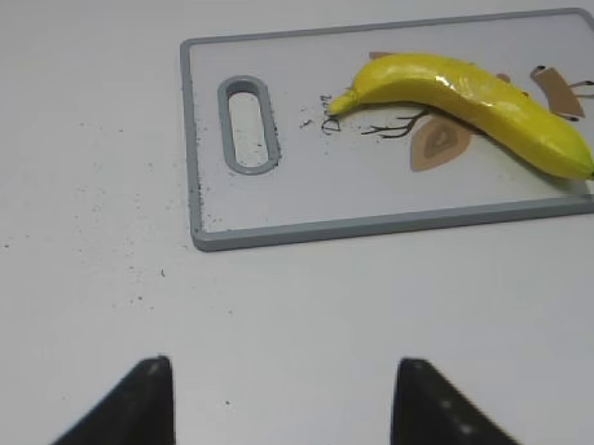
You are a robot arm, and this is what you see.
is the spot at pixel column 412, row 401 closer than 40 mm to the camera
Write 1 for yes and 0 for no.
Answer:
0
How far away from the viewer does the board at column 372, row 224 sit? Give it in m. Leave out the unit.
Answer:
0.421
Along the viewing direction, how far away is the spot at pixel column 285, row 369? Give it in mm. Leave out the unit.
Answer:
362
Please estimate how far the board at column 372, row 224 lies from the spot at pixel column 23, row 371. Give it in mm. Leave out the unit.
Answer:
232
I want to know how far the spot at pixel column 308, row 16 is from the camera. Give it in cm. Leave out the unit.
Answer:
58.8
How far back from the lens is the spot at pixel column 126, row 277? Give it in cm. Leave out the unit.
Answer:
40.4
